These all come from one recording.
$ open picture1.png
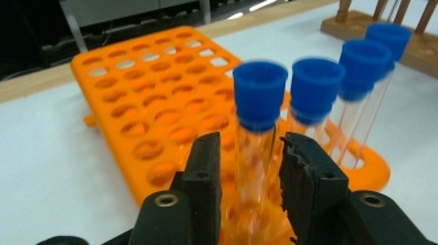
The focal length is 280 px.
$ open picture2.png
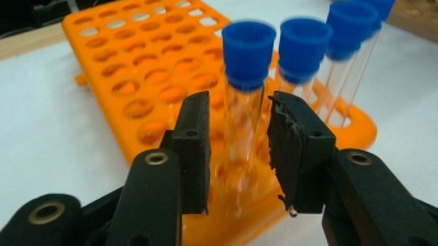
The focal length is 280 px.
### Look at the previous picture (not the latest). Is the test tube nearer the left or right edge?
Right

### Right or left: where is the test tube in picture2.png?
Right

